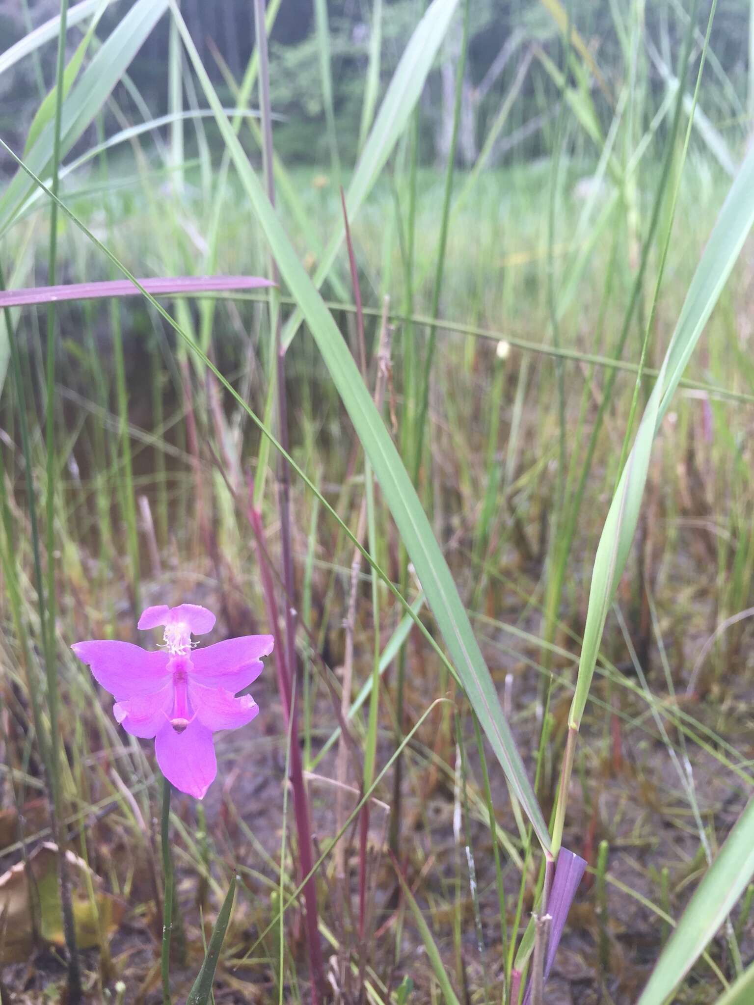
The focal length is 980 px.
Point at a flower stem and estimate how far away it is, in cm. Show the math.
Position in the image: (168, 890)
Edge pixels: (166, 778), (166, 1003)
Apparent span = 1003 − 778 = 225 px
Real span ≈ 4.5 cm
Depth = focal length × real span ÷ apparent span = 980 × 4.5 ÷ 225 = 19.6 cm
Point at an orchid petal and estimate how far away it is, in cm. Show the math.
Position in the image: (123, 666)
Edge pixels: (71, 648), (165, 679)
Apparent span = √((165 − 71)² + (679 − 648)²) = 99 px
Real span ≈ 1.8 cm
Depth = focal length × real span ÷ apparent span = 980 × 1.8 ÷ 99 = 17.8 cm
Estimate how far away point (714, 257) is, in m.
0.19
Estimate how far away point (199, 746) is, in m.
0.19
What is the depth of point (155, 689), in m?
0.19
